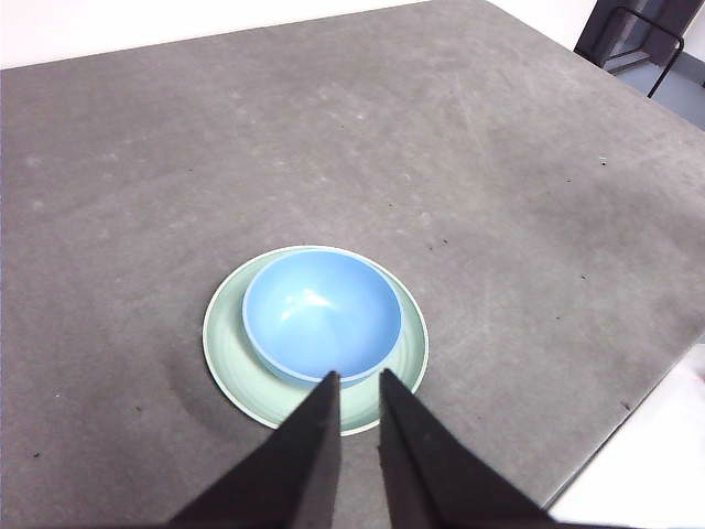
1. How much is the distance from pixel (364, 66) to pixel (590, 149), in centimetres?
Approx. 38.1 centimetres
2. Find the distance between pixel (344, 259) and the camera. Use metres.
Approx. 0.478 metres
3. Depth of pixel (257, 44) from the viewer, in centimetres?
Approx. 80.5 centimetres
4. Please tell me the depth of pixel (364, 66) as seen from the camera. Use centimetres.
Approx. 82.0 centimetres
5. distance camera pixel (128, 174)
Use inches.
Approx. 22.3 inches
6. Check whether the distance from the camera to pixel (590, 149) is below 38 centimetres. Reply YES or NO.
NO
